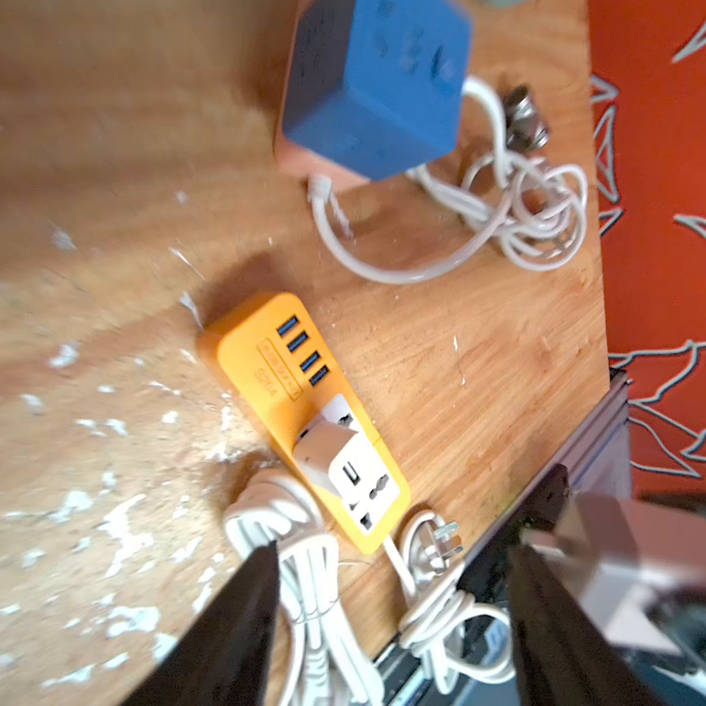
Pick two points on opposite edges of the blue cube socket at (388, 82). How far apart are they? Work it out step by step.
Actual size ≈ 7.7 cm
Edges: (291, 69), (461, 93)
Size in the image = sqrt((461 - 291)^2 + (93 - 69)^2) = 172 px
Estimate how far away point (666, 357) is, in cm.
54.6
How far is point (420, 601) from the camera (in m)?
0.299
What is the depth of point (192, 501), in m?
0.207
